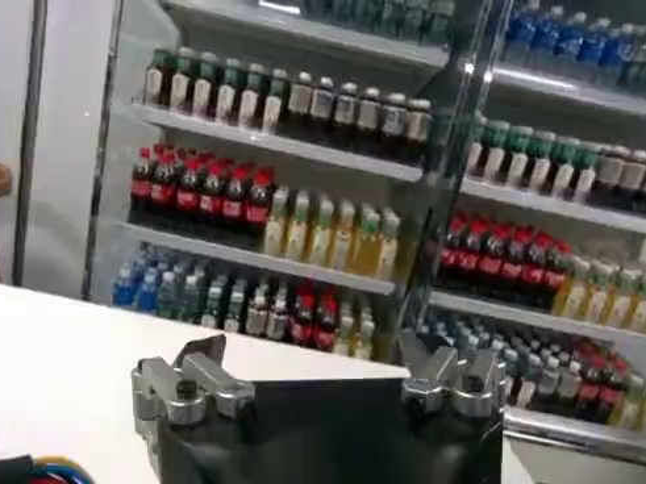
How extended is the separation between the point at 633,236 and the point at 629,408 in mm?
667

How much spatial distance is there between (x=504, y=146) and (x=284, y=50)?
813mm

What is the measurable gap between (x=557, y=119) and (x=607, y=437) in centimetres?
107.2

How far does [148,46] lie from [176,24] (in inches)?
7.80

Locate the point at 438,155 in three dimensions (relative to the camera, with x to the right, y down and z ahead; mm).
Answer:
(320, -239, 1228)

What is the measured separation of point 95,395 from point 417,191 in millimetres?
1112

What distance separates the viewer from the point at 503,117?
1524 mm

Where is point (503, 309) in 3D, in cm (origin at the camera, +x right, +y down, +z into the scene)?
(56.3, 21.3, 138.1)

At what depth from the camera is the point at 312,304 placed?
1.406 m

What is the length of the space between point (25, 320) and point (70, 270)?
5.327 ft

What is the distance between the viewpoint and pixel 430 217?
4.090 ft

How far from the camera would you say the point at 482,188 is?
1346 mm

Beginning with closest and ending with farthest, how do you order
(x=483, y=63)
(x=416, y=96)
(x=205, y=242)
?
(x=483, y=63)
(x=205, y=242)
(x=416, y=96)

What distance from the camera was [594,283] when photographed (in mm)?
1432

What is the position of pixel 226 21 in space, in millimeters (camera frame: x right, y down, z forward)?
(-297, -678, 1337)

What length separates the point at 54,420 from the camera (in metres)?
0.385

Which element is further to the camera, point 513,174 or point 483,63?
point 513,174

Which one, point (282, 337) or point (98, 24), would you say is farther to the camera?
point (98, 24)

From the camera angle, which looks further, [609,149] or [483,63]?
[609,149]

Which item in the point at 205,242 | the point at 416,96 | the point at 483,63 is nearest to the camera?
the point at 483,63

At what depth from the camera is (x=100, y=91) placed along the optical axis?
5.897 feet

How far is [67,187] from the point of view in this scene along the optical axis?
1.876 m

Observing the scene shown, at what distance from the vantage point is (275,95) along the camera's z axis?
1.306 m
